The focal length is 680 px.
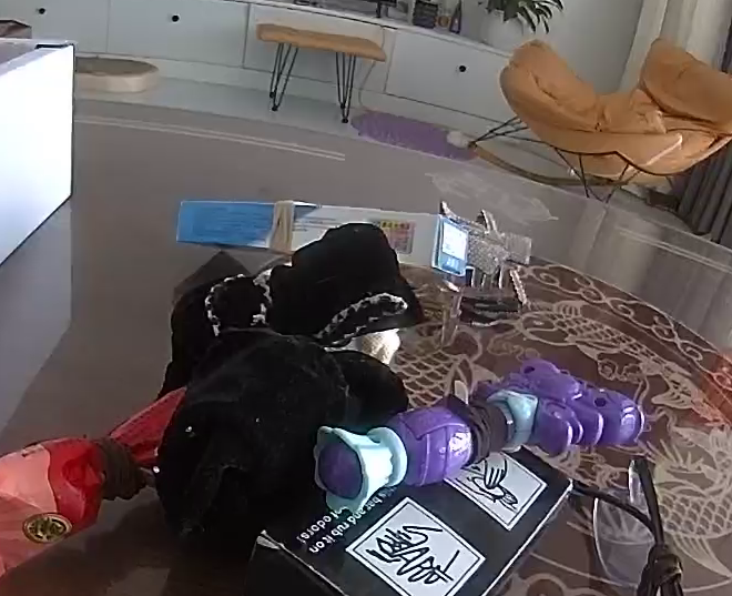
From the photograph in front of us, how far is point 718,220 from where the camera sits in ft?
7.873

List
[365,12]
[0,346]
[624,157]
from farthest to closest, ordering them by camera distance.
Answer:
[365,12]
[624,157]
[0,346]

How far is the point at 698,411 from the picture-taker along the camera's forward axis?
0.351m

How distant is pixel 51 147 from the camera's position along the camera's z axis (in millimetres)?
341

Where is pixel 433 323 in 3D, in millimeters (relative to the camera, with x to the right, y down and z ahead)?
(32, 12, 329)

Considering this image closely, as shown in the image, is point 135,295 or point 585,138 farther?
point 585,138

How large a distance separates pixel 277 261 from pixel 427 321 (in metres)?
0.091

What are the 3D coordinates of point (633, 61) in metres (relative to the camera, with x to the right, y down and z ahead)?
(1.145, -0.995, 2.581)

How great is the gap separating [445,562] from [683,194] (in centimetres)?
278.1

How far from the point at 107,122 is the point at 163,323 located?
31.6 centimetres

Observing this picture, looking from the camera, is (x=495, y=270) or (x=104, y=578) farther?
(x=495, y=270)

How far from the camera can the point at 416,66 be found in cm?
264.2

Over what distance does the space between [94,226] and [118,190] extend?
2.34 inches

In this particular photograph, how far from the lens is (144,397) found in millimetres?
249

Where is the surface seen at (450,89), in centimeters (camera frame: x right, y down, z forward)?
(36.9, -84.2, 267.9)

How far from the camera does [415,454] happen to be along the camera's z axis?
182mm

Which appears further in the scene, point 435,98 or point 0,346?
point 435,98

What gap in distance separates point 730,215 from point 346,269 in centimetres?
257.7

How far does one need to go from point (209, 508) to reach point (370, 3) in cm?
284.5

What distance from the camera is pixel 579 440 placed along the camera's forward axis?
0.216 metres

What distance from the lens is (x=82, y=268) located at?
0.323 meters

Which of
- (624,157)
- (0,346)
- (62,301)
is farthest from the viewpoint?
(624,157)

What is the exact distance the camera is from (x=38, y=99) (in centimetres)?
31.0
